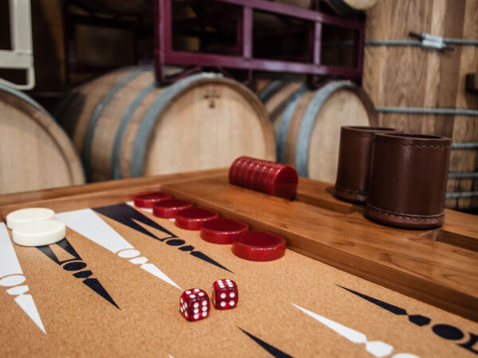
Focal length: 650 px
The brown leather dice cup at (408,180) and point (101,196): how much farther off is the second one? I need it in cm. Return JSON. -> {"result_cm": 11.8}
What distance separates the white checker lying flat at (39,232) from the camera? I need it in cm. Return JSON. -> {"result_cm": 51.8}
Looking at this photo, what's the depth of the red checker at (259,246)? I need it in cm. Return JSON. -> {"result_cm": 49.9}
Estimate how far from the lens point (390,170) is. I need it in cm. Return JSON. -> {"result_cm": 52.0}
